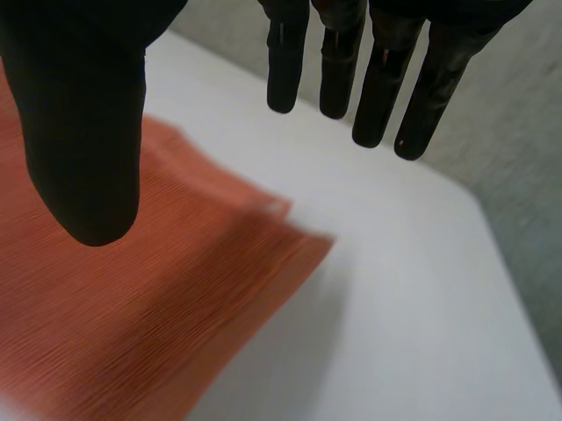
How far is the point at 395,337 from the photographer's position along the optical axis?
0.25 meters

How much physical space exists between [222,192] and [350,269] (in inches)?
5.15

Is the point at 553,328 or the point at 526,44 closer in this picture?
the point at 526,44

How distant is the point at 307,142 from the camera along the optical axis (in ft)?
1.57

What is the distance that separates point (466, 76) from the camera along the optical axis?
0.53 metres

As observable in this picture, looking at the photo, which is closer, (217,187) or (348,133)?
(217,187)

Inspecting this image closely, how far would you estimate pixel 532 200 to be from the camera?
578mm

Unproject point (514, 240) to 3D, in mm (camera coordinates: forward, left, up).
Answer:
(617, -425, -60)

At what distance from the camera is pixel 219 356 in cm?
18.9

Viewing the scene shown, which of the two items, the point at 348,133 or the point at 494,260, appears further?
the point at 348,133

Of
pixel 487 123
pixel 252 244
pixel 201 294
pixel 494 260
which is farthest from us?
pixel 487 123

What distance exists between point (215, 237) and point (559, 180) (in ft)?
1.91

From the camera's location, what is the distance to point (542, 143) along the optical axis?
53.8cm

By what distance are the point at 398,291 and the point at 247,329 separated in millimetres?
144

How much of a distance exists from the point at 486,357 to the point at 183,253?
0.24 meters

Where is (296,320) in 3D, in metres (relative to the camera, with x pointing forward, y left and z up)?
(0.226, -0.012, -0.074)

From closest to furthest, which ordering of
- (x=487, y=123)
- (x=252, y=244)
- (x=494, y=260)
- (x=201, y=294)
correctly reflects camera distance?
(x=201, y=294) < (x=252, y=244) < (x=494, y=260) < (x=487, y=123)

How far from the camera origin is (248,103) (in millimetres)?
502

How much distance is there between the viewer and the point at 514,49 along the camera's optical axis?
19.53 inches

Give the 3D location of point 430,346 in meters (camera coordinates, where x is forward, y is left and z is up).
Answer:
(0.254, -0.113, -0.102)

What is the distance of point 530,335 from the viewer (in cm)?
31.8

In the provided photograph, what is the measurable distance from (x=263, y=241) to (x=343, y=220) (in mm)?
107

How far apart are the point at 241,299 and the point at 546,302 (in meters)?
0.69
